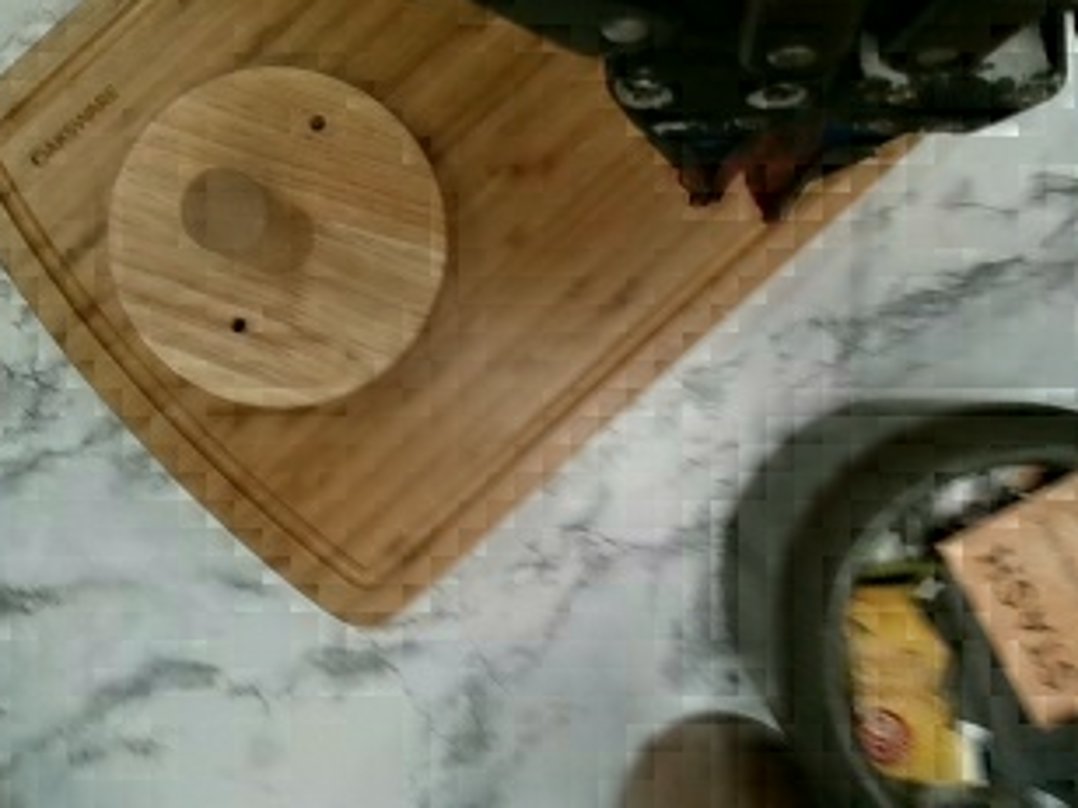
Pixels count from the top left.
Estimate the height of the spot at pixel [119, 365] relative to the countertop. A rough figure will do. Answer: 2 cm
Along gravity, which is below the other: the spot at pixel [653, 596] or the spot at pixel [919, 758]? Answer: The spot at pixel [653, 596]
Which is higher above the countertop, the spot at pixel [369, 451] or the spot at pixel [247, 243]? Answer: The spot at pixel [247, 243]
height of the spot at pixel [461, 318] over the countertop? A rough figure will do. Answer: 2 cm
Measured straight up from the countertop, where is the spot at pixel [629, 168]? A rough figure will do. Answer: 2 cm
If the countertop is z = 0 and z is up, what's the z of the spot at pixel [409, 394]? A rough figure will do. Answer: 2 cm
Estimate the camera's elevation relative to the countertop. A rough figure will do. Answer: 50 cm
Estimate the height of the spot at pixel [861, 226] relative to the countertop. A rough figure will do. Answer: 0 cm
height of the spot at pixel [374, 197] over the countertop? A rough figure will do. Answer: 5 cm
